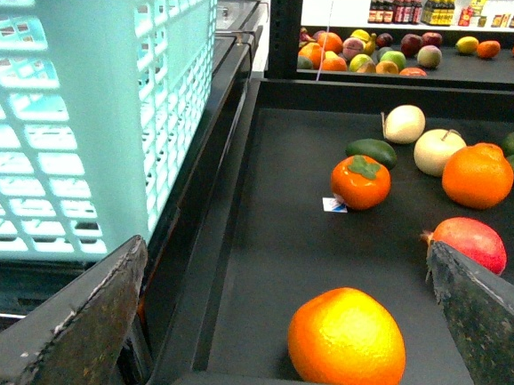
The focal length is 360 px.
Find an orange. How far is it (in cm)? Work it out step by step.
Location: (347, 336)
Edge pixels: (287, 336), (402, 336)
Apparent size = 402 - 287 = 115 px
Real size ≈ 9.9 cm
Distance from the camera = focal length · real size / apparent size = 360 · 9.9 / 115 = 31.0 cm
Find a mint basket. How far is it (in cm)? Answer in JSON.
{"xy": [77, 101], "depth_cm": 15.6}
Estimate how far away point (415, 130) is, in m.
0.739
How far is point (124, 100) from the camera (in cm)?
16.2
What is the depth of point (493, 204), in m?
0.562
